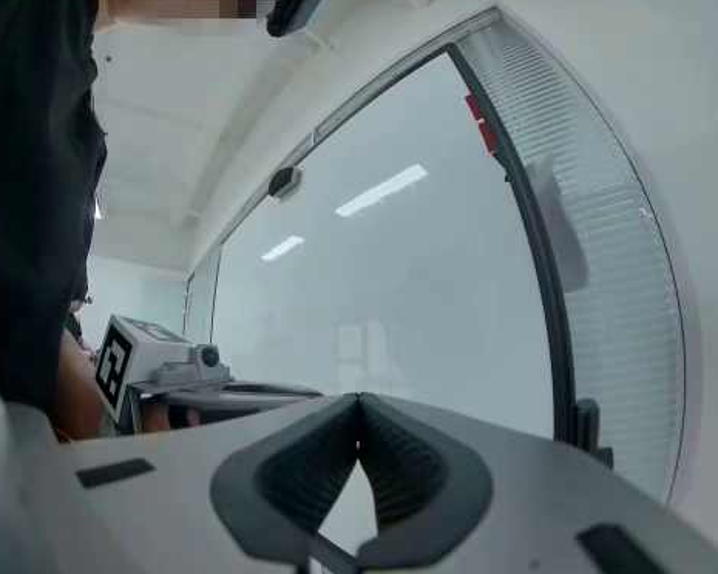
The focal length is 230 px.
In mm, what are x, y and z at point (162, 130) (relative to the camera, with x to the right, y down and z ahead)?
(-2344, -1846, 1945)

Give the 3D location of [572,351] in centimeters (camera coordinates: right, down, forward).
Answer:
(19.8, 6.1, 16.9)

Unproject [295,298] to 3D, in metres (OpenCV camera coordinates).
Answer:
(-0.140, 0.026, 0.504)

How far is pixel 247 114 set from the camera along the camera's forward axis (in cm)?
205.5

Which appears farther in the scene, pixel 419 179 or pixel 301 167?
pixel 301 167

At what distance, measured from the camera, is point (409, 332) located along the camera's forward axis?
301 millimetres

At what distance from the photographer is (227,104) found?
185.9cm

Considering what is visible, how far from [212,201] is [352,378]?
3909 mm

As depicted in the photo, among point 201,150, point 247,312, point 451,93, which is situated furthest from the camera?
point 201,150

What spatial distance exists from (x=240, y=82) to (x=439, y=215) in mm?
2652

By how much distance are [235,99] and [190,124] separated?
68.3 cm

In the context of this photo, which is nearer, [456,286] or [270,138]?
[456,286]

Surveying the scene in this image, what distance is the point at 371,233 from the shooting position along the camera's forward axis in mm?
374

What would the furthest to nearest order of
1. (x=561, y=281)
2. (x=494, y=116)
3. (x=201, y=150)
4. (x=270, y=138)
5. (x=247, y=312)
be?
1. (x=201, y=150)
2. (x=270, y=138)
3. (x=247, y=312)
4. (x=494, y=116)
5. (x=561, y=281)

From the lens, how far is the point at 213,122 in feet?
6.706

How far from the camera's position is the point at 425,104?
1.075ft

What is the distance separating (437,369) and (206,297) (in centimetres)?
311.6

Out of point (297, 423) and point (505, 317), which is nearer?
point (297, 423)

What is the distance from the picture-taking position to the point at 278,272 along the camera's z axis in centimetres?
58.0

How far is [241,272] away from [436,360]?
74.4 centimetres

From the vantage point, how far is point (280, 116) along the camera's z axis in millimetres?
1676

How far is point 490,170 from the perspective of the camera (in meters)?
0.248

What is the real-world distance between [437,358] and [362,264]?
7.39 inches
